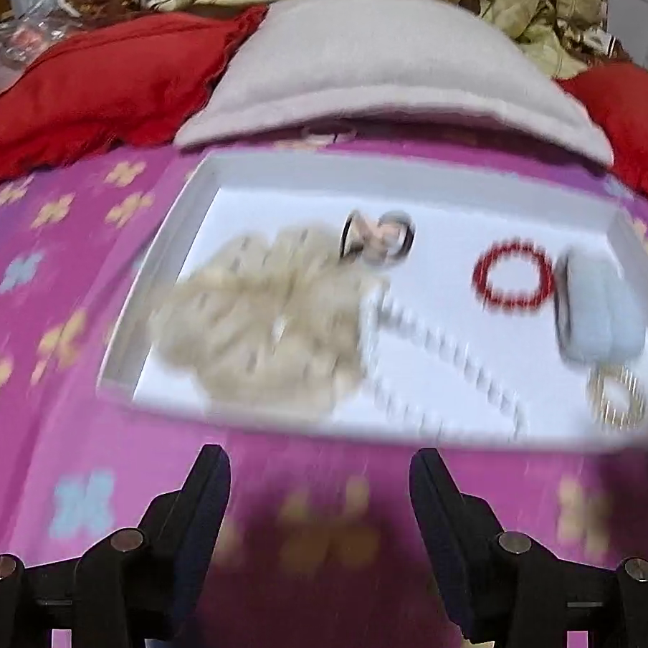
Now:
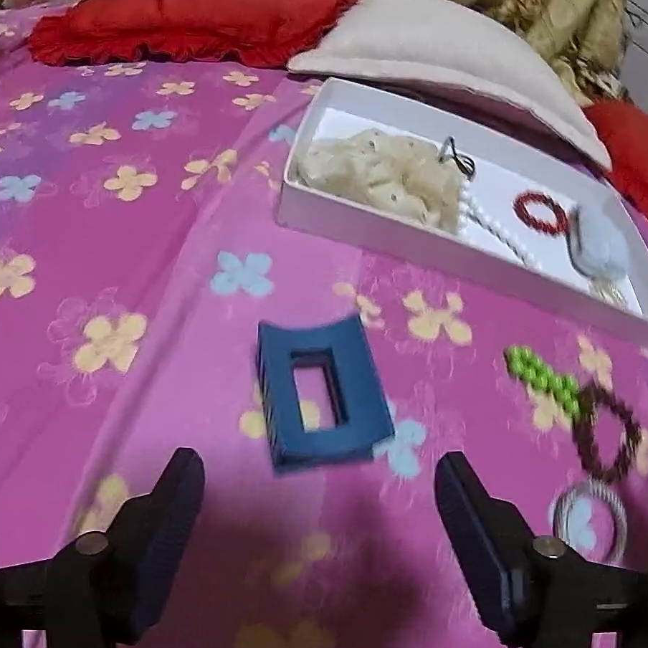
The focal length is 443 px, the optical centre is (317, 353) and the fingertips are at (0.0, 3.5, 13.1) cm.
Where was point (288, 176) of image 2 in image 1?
[107, 368]
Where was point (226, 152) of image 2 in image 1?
[76, 314]
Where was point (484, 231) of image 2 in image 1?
[418, 350]
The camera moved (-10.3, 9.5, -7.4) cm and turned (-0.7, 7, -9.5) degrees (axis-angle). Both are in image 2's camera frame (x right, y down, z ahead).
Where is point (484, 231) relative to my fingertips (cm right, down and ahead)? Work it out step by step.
Same point in image 1: (418, 350)
Lens distortion: too large to triangulate
Depth ≈ 31.8 cm
Right of the camera ≈ 13.1 cm
Down from the camera ≈ -9.6 cm
From the fingertips = (right, down, depth) - fingertips = (13.1, -9.6, 31.8) - (0.0, 3.5, 13.1) = (13.1, -13.1, 18.7) cm
Between the fingers? no
